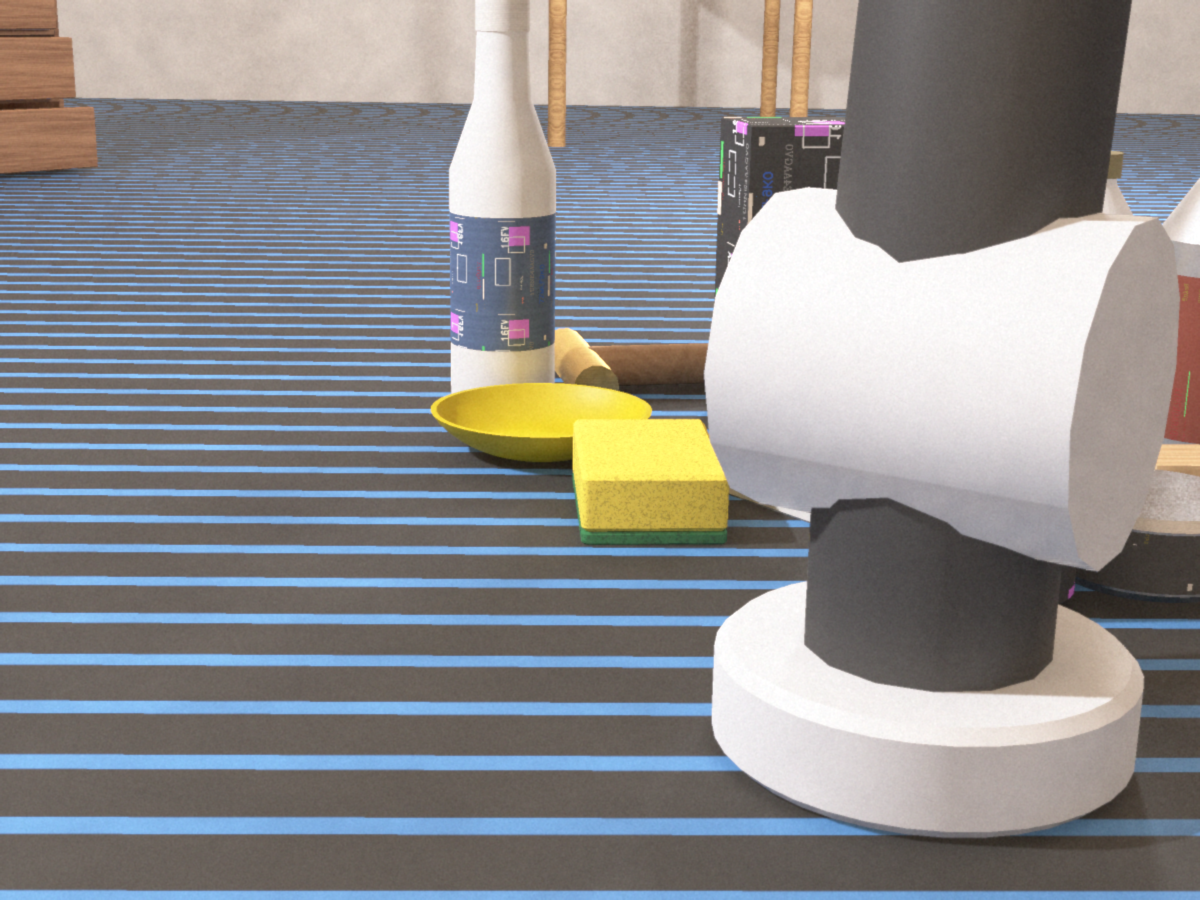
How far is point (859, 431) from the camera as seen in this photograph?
470mm

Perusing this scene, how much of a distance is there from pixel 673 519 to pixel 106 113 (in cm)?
262.6

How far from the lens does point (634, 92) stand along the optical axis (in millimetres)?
3511

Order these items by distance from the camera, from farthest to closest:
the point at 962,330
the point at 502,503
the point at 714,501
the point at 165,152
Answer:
the point at 165,152 > the point at 502,503 > the point at 714,501 > the point at 962,330

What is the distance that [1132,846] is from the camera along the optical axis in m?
0.474

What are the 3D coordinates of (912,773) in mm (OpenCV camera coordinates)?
(90, 93, 469)

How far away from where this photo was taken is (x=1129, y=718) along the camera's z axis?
0.492 meters

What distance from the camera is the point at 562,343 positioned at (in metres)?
1.019

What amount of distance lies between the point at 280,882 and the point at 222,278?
982 mm

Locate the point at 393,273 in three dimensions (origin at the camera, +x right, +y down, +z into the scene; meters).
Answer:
(-0.177, -0.151, 1.404)

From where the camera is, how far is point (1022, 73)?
1.485 ft

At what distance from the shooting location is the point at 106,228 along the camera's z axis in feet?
5.360

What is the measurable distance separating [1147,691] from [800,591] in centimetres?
12.9

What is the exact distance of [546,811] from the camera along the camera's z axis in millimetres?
488

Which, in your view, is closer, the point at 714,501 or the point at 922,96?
the point at 922,96

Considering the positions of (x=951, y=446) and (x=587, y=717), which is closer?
(x=951, y=446)

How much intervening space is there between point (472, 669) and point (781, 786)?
0.141 meters
